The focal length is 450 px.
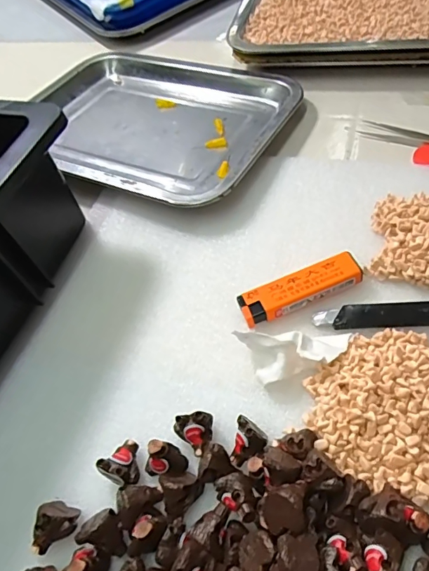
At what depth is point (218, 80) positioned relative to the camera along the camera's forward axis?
452mm

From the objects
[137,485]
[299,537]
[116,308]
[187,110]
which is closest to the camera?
[299,537]

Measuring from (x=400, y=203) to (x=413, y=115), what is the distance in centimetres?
11.8

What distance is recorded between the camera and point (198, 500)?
0.230m

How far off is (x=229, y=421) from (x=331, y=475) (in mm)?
69

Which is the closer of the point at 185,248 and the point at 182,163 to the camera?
the point at 185,248

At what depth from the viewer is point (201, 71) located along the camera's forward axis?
1.514 ft

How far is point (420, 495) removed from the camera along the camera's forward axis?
0.206m

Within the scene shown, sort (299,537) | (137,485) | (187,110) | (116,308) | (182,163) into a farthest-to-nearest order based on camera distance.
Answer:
(187,110) > (182,163) > (116,308) > (137,485) > (299,537)

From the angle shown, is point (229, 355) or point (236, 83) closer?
point (229, 355)

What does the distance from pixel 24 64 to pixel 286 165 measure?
41.8cm

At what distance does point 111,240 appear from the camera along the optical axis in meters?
0.359

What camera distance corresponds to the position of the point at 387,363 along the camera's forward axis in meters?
0.239

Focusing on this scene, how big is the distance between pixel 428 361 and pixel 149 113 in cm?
34.8

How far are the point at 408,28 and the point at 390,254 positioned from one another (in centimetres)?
24.9

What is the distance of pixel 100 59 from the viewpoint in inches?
19.85

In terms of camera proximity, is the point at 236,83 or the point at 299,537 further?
the point at 236,83

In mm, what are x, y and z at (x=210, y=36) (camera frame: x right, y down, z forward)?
(-3, -290, 543)

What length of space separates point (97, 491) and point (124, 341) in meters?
0.092

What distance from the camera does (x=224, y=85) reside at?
44.7cm

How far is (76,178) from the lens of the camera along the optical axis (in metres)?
0.390

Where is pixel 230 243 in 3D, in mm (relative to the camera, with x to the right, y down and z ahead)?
(13, -31, 335)

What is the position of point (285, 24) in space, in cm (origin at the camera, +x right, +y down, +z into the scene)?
(7.1, -25.8, 45.4)
